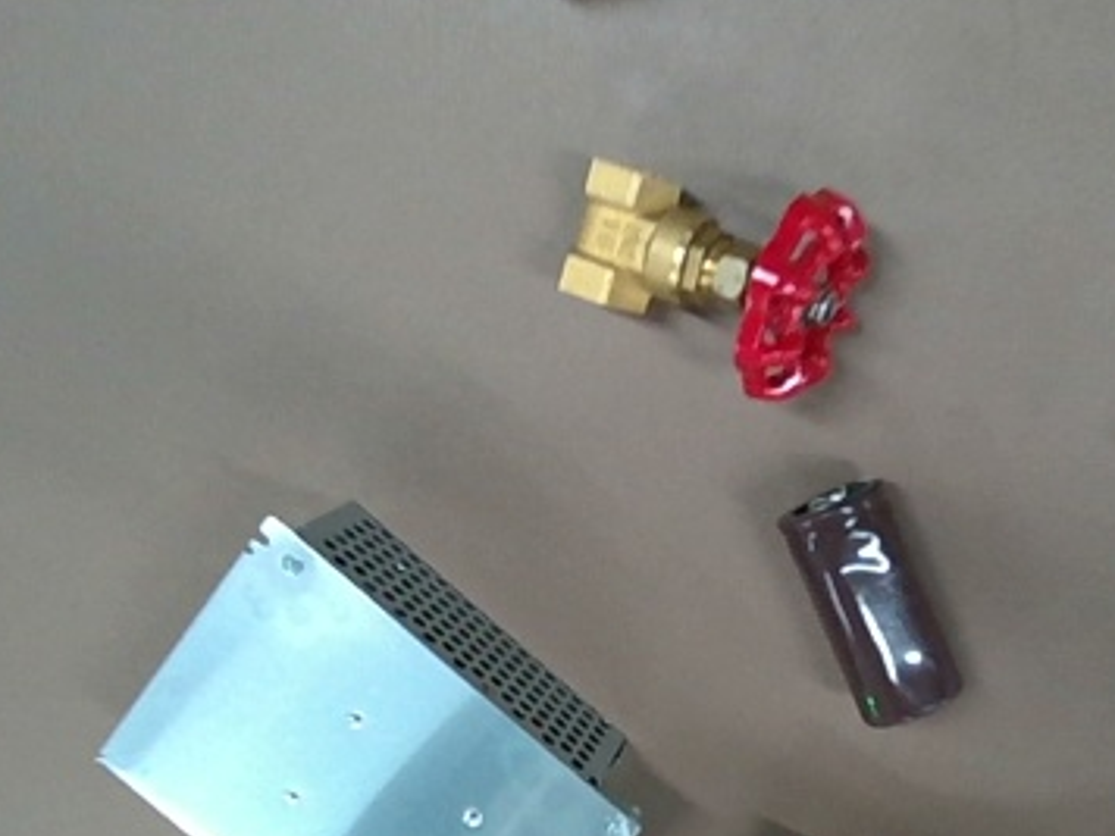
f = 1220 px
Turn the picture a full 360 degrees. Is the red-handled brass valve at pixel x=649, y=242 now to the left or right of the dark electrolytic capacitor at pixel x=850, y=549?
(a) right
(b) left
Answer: b
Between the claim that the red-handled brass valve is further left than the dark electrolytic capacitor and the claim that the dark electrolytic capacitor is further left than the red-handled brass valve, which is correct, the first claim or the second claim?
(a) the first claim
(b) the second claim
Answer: a
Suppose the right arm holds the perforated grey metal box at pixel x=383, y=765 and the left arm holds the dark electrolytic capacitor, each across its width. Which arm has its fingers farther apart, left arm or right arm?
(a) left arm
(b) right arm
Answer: b
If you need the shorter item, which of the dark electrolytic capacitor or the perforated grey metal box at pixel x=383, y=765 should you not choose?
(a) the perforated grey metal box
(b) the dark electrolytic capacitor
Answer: a
